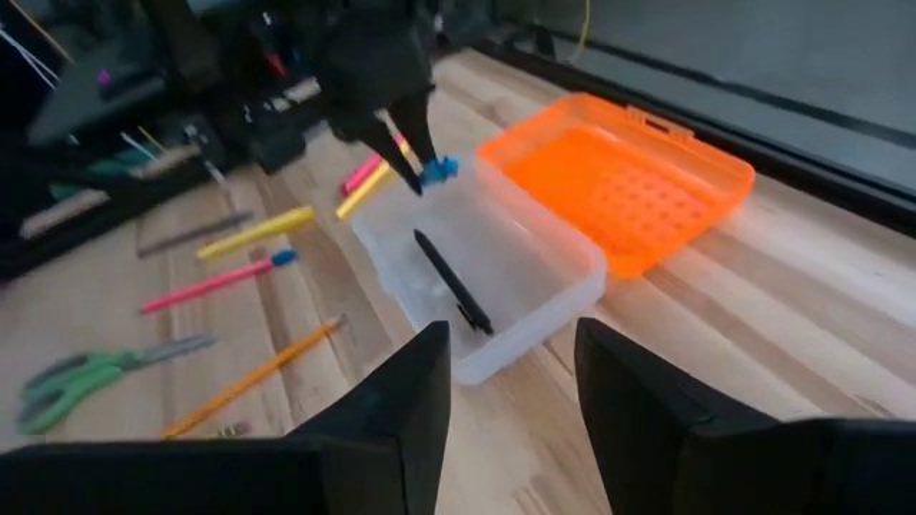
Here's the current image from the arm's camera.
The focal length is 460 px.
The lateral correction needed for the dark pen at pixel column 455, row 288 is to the left.
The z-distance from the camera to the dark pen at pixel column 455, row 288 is 36.0 cm.
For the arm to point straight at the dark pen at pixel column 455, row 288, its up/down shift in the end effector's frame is 9.3 cm down.
